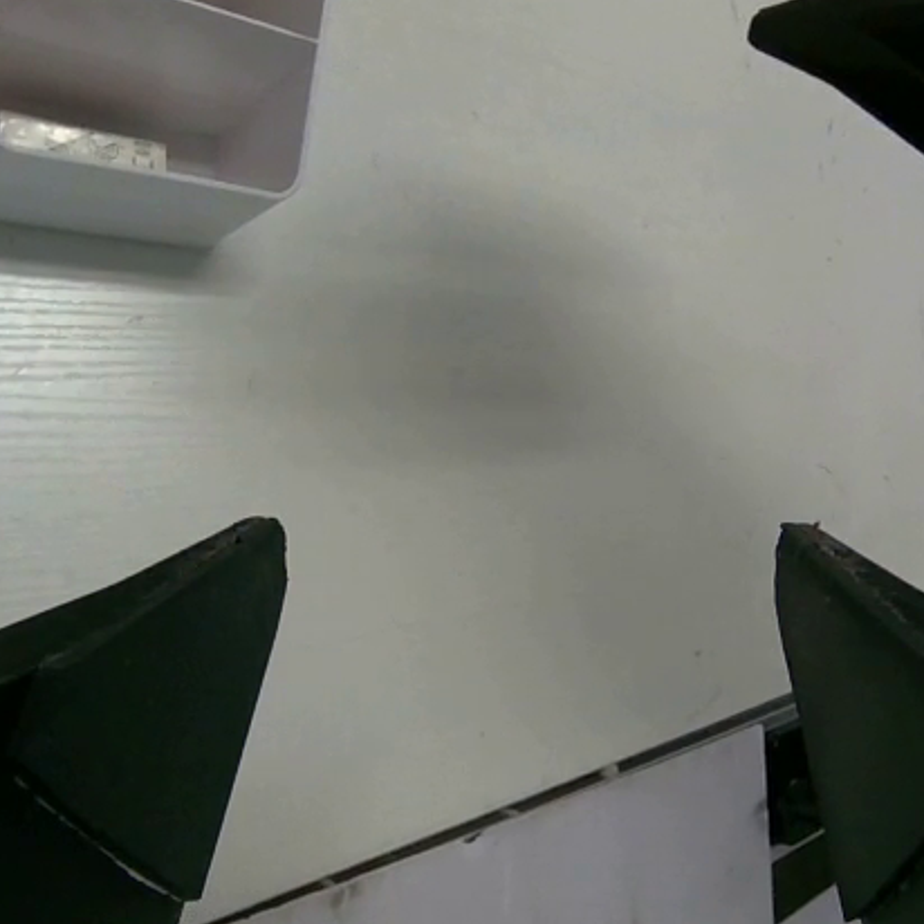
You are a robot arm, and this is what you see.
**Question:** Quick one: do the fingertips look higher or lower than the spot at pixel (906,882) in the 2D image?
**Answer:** The fingertips are higher in the 2D image.

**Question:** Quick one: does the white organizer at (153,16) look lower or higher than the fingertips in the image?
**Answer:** The white organizer at (153,16) is higher in the image.

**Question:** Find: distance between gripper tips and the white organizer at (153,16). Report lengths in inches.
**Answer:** It's 8.7in.

